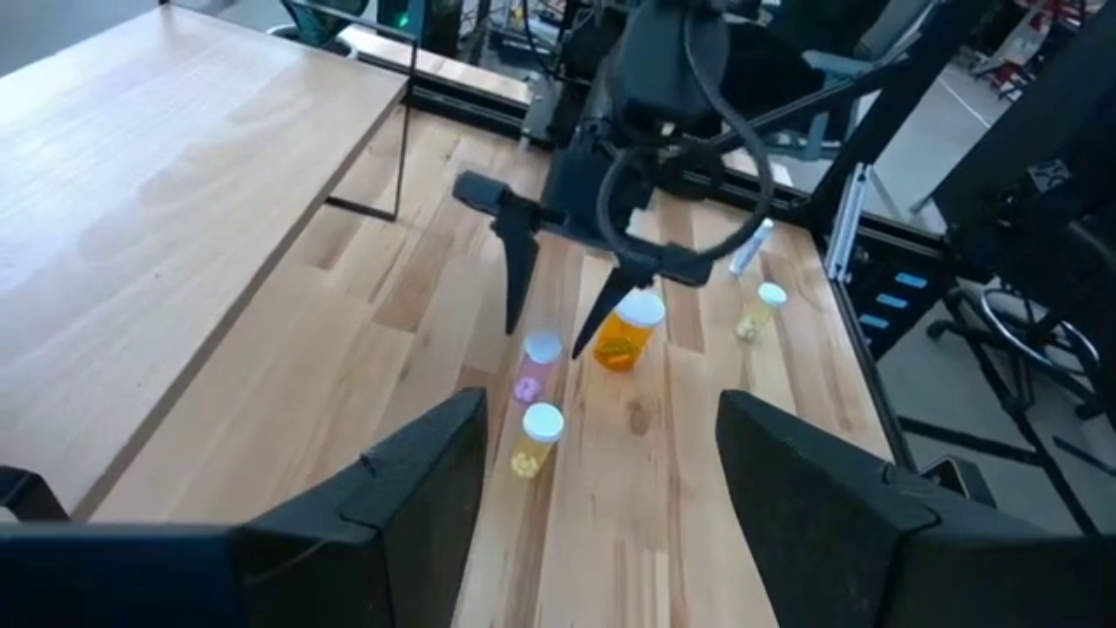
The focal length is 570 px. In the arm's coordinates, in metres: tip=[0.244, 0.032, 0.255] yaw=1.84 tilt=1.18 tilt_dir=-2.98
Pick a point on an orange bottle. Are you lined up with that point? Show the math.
Orange bottle: at (623, 332)
Where the gripper would land if lowered straight down: below the image
Gap right in the image: about 0.102 m
Gap up in the image: about 0.275 m
Image right, in the arm's axes = (cos(yaw), sin(yaw)) = (cos(1.84), sin(1.84)) = (-0.266, 0.964)
Image up, in the arm's axes = (-sin(yaw), cos(yaw)) = (-0.964, -0.266)
Move = gap right * image right + gap up * image up = 0.102 * (-0.266, 0.964) + 0.275 * (-0.964, -0.266) = (-0.292, 0.025) m
New position = tip + move = (0.244, 0.032) + (-0.292, 0.025) = (-0.048, 0.057) m
Length of the move = sqrt((-0.292)^2 + 0.025^2) = 0.293 m
Lined up (within 0.02 m)? 0.293 >= 0.02, so no
